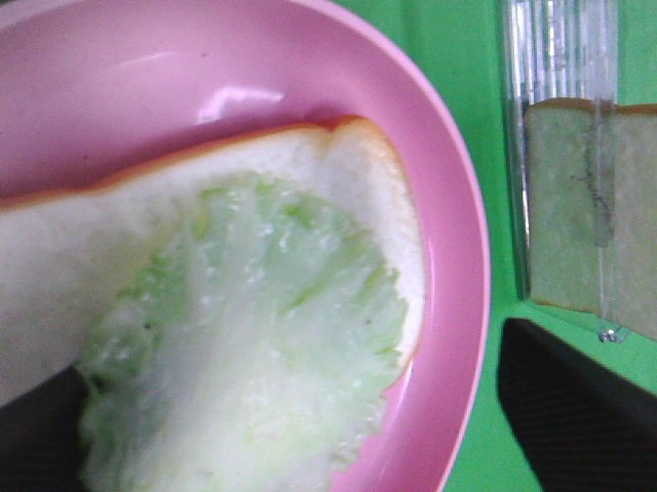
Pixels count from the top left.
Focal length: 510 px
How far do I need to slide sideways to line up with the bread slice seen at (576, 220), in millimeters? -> 121 mm right or so.
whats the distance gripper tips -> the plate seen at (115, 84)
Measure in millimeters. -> Estimated at 83 mm.
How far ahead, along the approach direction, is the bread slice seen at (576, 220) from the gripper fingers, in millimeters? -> It's 124 mm.
